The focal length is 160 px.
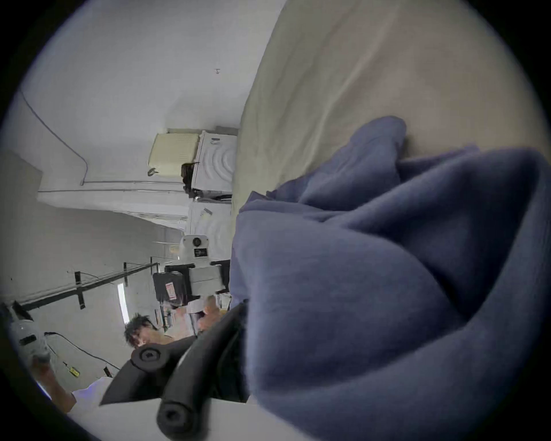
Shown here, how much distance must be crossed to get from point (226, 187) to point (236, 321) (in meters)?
1.27

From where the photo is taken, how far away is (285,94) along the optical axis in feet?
0.58

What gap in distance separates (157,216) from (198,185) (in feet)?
7.53

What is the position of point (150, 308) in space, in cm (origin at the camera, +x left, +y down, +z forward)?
(433.4, 304.1, 399.4)

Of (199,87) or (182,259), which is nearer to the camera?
(182,259)

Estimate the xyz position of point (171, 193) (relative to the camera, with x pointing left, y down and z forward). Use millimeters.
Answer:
(1394, -364, 1883)

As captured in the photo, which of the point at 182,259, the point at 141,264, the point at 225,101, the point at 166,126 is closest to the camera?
the point at 182,259

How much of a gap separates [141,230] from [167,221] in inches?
145.33

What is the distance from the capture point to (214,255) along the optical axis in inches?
45.29

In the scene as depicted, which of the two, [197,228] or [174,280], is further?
[197,228]

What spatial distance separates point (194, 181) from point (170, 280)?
3.920 feet

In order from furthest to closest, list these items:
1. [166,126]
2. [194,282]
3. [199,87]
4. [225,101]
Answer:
[166,126]
[225,101]
[199,87]
[194,282]

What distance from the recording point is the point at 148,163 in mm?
1134

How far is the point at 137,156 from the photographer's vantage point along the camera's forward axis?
1.62m

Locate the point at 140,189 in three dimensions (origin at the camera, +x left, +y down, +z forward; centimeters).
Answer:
(187.5, -44.2, 173.6)

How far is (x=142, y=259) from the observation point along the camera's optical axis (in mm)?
5040

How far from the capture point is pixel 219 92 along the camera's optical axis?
3.041 feet

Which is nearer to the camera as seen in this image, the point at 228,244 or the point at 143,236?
the point at 228,244

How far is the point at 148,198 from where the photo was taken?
1773 millimetres

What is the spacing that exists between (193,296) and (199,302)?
6.8 centimetres

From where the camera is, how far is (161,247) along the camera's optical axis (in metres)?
5.84

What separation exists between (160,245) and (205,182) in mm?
6503

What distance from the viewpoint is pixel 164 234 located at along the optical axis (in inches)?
243.65
